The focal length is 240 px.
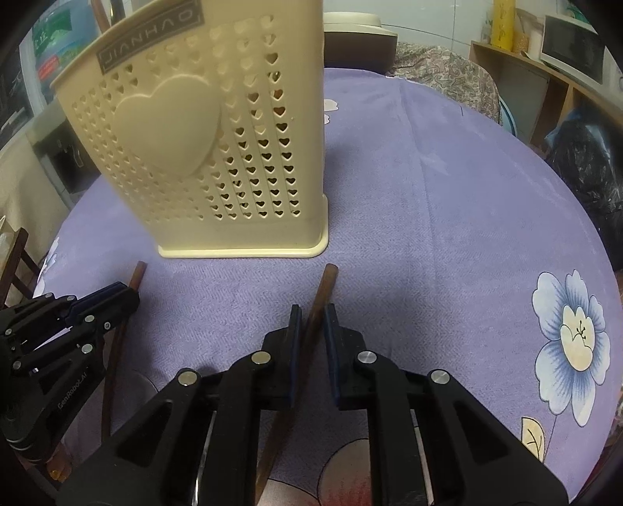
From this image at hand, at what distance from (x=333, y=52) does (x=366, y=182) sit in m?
0.530

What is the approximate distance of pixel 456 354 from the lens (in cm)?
10.7

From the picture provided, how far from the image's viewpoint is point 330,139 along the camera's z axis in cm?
24.1

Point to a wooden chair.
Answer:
(15,257)

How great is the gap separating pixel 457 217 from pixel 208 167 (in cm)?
17.6

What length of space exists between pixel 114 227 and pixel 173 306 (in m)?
0.140

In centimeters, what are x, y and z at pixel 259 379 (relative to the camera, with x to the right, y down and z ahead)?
(-1.8, 4.3, 7.0)

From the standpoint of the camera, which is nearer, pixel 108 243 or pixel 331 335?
pixel 331 335

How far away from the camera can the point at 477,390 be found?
0.302ft

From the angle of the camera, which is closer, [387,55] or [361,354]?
[361,354]

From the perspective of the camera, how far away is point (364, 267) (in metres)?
0.145

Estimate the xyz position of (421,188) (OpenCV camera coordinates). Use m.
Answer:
(0.094, -0.054, 0.185)

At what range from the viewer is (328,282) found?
0.139m

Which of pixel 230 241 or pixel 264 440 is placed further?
pixel 230 241

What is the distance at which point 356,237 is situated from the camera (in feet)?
0.521

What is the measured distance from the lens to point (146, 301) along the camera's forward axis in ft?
0.451

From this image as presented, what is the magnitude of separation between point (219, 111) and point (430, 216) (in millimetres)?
157

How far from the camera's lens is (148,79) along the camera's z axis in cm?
5.7
